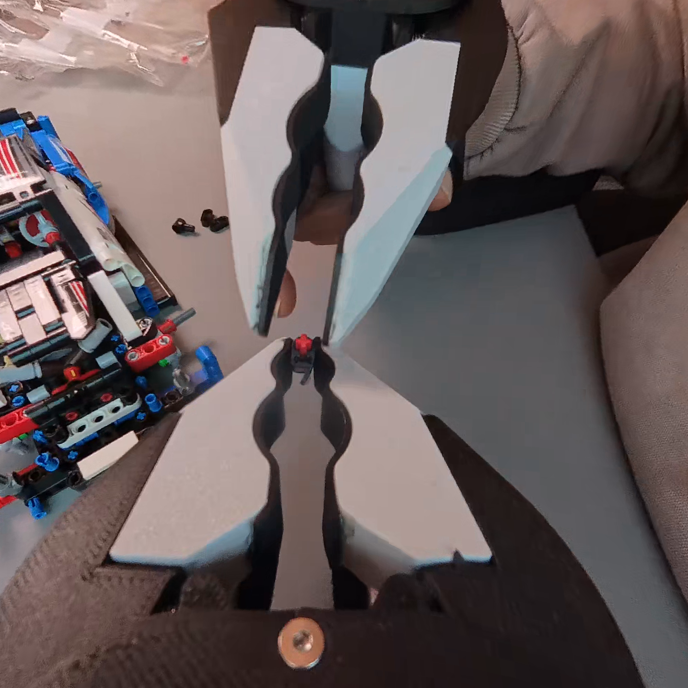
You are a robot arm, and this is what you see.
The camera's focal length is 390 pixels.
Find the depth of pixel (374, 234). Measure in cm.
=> Its depth is about 10.7 cm.
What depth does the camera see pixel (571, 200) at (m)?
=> Maybe 0.303 m.
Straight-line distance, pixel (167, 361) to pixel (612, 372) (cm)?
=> It's about 22.6 cm.
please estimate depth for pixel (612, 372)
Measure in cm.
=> That's 21.2 cm.
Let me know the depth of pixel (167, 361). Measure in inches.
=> It's about 7.3 in away.
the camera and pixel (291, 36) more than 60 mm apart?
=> Yes
